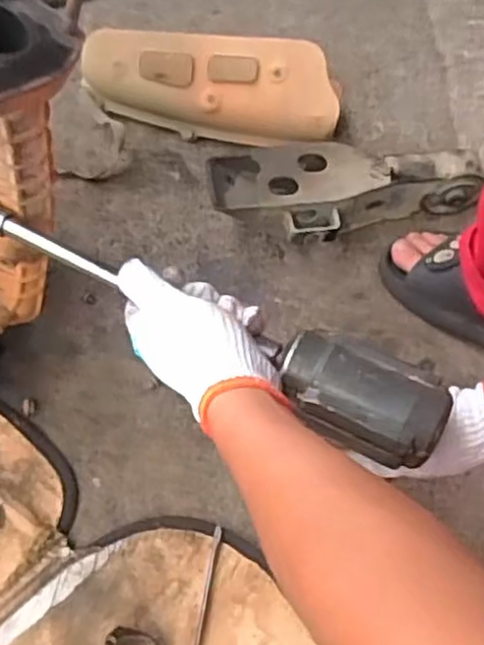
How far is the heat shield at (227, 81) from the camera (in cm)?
88.6
